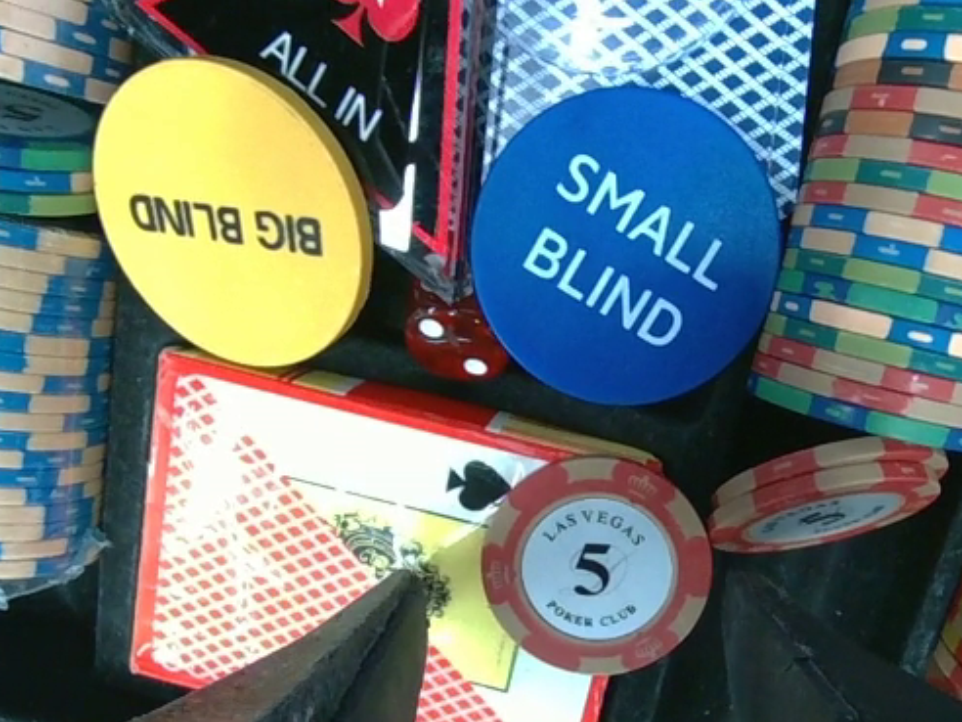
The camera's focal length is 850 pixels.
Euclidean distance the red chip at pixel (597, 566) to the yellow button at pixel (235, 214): 3.2 in
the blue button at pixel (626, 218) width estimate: 1.9 in
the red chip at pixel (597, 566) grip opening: 1.5 in
